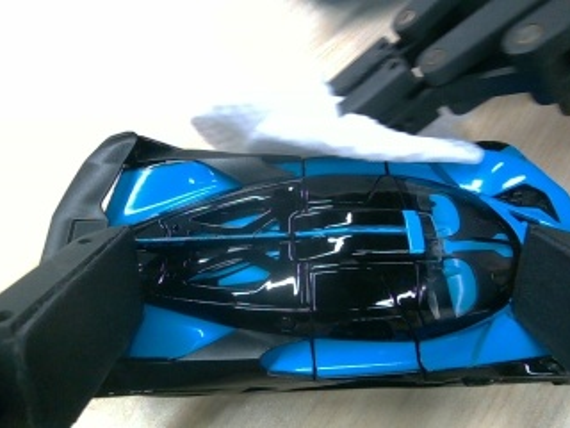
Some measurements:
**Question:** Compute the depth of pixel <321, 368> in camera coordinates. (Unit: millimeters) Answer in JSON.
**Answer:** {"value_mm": 90}

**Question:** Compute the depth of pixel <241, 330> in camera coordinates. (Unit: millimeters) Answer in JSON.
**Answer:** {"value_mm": 91}

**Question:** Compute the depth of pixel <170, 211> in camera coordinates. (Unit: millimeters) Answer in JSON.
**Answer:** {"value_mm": 95}

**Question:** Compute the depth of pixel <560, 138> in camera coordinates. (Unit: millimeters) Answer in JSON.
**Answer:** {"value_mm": 150}

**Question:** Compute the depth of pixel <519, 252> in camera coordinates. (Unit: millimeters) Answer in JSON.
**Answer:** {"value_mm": 89}

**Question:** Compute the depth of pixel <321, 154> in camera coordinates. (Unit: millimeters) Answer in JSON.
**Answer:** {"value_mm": 103}

